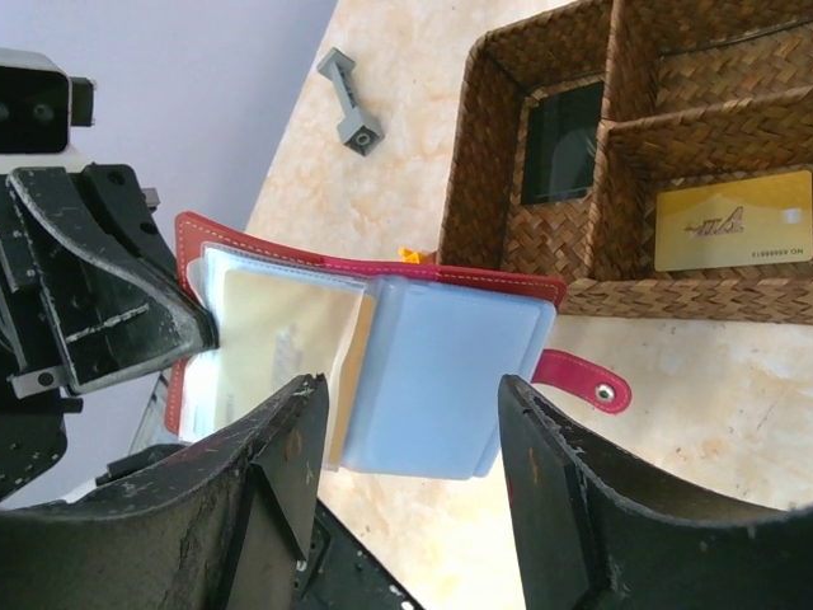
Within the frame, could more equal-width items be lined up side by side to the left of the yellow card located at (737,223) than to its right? yes
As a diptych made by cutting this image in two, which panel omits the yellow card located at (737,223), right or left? left
